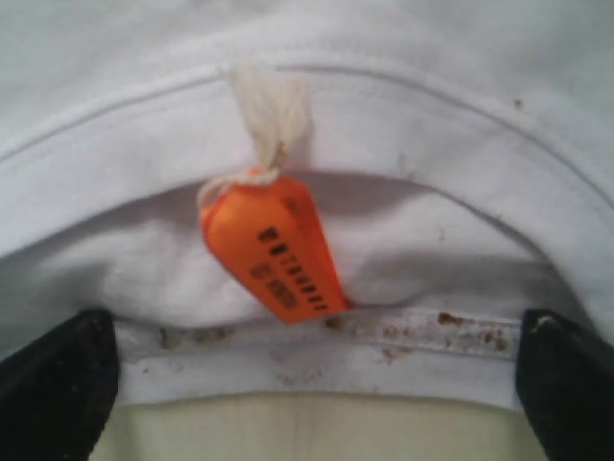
[INFO] depth to point 565,444: 102 millimeters
[INFO] proximity winner point 469,210 vs point 238,365: point 469,210
[INFO] greater camera distance (point 209,299, point 188,141): point 209,299
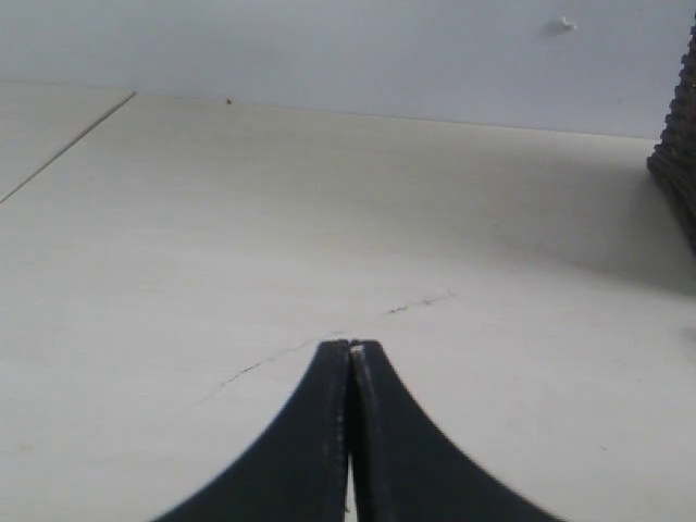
[INFO] depth to point 583,506: 265 millimeters
[INFO] proximity winner point 614,294 vs point 496,460: point 496,460
[INFO] greater camera distance (point 258,309, point 406,177): point 406,177
